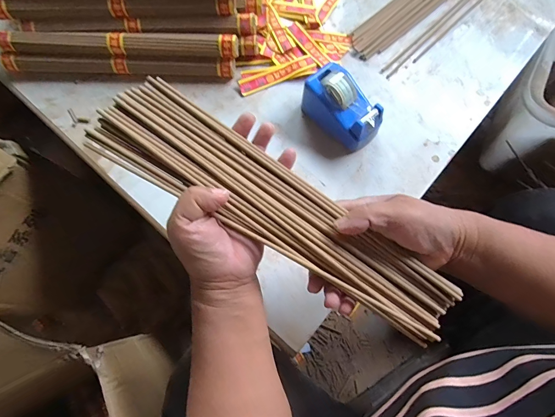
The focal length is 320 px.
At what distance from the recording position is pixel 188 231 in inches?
9.05

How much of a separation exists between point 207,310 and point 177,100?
17.9cm

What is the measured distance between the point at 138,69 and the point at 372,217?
1.252ft

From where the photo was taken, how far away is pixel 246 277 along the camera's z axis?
0.262 m

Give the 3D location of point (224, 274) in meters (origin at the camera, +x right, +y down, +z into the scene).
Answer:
(-0.042, 0.051, 0.250)

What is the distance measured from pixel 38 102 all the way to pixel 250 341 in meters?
0.443

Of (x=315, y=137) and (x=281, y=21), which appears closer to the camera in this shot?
(x=315, y=137)

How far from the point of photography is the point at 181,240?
231 mm

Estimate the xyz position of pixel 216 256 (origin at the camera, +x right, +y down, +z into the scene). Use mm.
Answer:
(-46, 37, 243)

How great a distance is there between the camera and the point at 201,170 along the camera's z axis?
25.7 cm

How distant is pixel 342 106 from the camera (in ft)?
1.240

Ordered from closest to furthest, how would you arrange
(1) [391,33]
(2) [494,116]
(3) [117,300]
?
(1) [391,33] < (3) [117,300] < (2) [494,116]

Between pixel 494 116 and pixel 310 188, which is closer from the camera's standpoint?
pixel 310 188

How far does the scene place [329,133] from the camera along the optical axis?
1.336 feet

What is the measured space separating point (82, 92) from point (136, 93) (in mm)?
243

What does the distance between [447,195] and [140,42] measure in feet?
2.515

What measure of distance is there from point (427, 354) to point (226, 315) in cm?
62.4

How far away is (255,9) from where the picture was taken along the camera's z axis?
434mm

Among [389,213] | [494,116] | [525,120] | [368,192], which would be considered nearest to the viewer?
[389,213]

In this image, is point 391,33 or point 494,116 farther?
point 494,116

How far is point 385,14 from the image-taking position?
1.532ft

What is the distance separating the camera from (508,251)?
25.8 cm

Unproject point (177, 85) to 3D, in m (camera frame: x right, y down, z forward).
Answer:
(-0.141, -0.172, 0.446)
